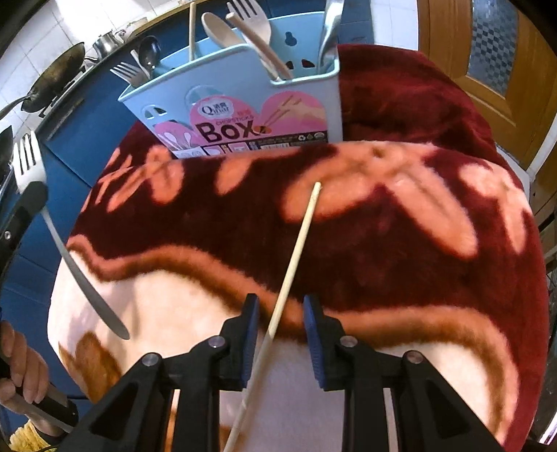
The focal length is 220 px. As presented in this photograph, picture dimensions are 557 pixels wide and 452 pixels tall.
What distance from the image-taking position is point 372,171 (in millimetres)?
150

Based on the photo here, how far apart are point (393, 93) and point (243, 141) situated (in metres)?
0.177

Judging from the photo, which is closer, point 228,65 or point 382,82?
point 228,65

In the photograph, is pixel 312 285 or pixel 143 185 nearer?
pixel 312 285

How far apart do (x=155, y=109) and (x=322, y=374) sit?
0.221m

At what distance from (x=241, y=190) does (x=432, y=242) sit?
142 millimetres

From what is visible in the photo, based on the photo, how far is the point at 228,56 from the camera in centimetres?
10.8

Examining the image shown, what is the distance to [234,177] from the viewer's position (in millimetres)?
182

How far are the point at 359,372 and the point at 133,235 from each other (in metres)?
0.215

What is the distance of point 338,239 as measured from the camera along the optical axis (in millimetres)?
132

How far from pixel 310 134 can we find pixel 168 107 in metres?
0.124

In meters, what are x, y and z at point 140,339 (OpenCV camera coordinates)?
(-0.107, 0.085, 0.131)

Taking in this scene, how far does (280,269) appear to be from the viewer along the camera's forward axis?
0.133 meters

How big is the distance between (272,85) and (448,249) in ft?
0.515

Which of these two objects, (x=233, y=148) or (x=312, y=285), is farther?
(x=233, y=148)

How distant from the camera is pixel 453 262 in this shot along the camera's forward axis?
4.11 inches

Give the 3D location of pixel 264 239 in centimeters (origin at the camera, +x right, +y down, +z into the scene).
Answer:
(-0.9, 0.9, 14.5)

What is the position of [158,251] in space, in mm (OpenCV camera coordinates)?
(-100, 20, 166)

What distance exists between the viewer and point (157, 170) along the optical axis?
0.742ft

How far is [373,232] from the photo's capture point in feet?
0.423

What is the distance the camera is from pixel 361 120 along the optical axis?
20.1 cm

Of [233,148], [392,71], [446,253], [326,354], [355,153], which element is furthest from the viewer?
[392,71]

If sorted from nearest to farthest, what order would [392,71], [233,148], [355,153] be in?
[355,153], [233,148], [392,71]
